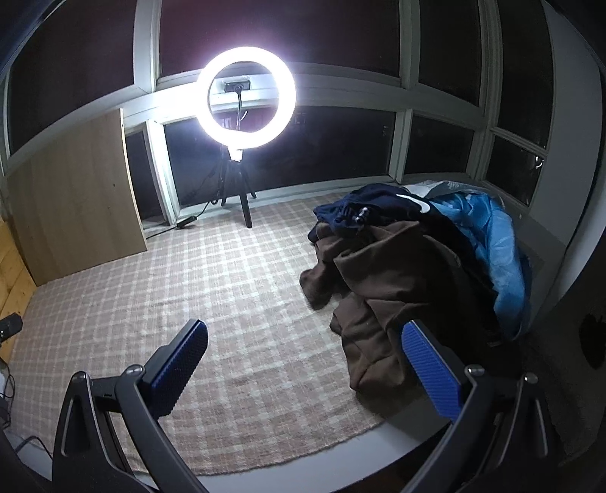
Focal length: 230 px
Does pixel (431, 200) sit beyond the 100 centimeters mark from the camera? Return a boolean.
False

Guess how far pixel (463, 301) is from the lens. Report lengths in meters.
0.268

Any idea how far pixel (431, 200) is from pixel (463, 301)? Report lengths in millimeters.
303

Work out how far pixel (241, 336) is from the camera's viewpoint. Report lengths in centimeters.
39.2

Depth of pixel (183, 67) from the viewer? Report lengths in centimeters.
43.7

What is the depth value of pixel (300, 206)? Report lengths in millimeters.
773

